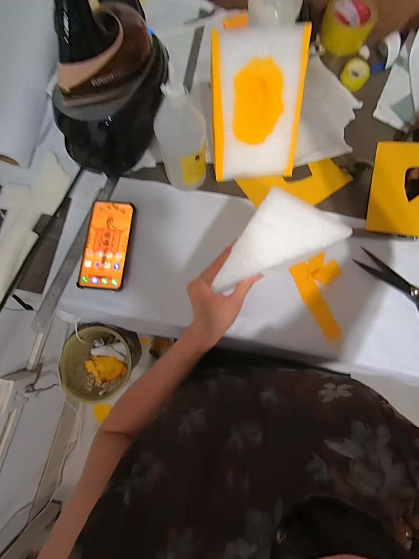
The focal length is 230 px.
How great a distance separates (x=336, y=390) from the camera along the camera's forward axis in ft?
0.792

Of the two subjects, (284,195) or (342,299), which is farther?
(342,299)

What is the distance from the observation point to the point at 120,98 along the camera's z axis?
0.389 meters

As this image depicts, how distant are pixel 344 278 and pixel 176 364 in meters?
0.330

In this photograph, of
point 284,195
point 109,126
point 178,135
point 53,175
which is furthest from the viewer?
point 53,175

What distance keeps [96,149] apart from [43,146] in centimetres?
12.7

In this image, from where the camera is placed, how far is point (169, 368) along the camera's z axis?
1.110 feet

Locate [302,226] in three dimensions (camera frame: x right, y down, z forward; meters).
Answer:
(0.111, -0.063, 0.274)

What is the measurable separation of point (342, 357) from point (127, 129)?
1.864 feet

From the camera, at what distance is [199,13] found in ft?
1.690

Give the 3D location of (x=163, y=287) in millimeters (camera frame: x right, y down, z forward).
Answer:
(-85, 14, 428)

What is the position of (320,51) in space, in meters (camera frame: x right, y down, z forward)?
(0.241, -0.496, 0.500)

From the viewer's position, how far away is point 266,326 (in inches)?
16.32

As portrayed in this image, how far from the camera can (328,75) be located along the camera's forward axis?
0.489 m

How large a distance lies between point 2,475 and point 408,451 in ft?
3.537

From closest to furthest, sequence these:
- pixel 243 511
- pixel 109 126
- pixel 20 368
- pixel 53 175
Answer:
pixel 243 511, pixel 109 126, pixel 53 175, pixel 20 368

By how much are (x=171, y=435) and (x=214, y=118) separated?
0.450 m

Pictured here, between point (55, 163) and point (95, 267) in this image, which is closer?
point (95, 267)

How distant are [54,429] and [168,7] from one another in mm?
1388

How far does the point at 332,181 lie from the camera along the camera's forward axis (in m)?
0.446

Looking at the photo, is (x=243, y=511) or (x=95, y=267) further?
(x=95, y=267)

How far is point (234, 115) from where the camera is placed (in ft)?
1.220

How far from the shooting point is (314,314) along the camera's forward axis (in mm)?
413
